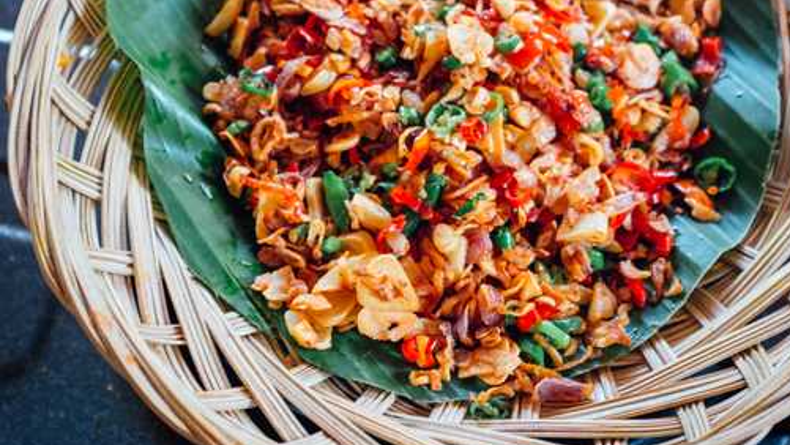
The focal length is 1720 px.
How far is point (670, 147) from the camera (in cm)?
44.2
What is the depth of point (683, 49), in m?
0.452
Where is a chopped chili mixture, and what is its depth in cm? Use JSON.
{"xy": [469, 120], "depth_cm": 41.5}
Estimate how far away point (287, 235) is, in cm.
41.8
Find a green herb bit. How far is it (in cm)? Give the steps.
Location: (336, 199)
Edge pixels: (330, 169), (342, 232)
Apparent size = sqrt((342 - 330)^2 + (232 - 169)^2) = 64 px
Real size: about 1.6 cm
Depth = focal length * real size / apparent size = 1720 * 1.6 / 64 = 43.0 cm
